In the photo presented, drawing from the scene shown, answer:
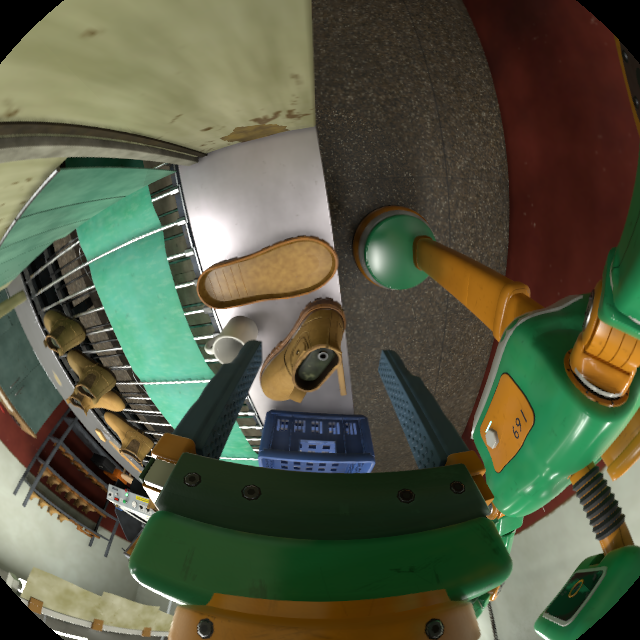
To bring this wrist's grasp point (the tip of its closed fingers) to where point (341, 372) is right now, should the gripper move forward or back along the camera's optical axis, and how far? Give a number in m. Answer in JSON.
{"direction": "forward", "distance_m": 0.442}

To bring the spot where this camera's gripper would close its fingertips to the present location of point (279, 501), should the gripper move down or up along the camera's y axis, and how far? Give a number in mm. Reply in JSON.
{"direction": "down", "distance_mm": 16}

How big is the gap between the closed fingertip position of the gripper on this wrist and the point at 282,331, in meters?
0.403

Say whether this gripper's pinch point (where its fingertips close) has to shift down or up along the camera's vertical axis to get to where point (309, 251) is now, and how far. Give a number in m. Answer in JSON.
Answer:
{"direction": "up", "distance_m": 0.154}

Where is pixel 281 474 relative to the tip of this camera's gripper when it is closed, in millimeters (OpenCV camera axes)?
(-11, 13, -114)

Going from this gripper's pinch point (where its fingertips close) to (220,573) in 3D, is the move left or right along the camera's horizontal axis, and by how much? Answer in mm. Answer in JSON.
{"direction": "left", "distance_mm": 19}

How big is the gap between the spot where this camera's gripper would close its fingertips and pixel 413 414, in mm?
80

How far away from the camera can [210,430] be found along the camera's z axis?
0.077 metres

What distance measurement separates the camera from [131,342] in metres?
0.612

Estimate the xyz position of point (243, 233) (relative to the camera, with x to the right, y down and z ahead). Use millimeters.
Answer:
(-152, -172, 455)

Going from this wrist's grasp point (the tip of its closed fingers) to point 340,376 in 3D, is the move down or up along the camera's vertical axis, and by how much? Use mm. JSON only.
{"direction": "down", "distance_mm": 118}

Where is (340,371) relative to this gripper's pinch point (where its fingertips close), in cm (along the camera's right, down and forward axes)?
(5.0, 10.4, 44.0)

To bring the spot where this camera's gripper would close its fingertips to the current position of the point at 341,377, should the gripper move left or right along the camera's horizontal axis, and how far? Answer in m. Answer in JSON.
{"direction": "right", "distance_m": 0.054}

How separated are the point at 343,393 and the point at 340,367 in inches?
3.63

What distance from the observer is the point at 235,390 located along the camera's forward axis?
0.106 meters

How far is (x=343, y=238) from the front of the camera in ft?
3.909

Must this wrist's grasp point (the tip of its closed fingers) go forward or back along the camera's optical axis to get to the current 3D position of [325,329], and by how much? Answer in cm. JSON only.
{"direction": "forward", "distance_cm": 26.7}

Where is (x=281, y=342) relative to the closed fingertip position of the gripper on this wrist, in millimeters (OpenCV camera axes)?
(-89, 26, 391)
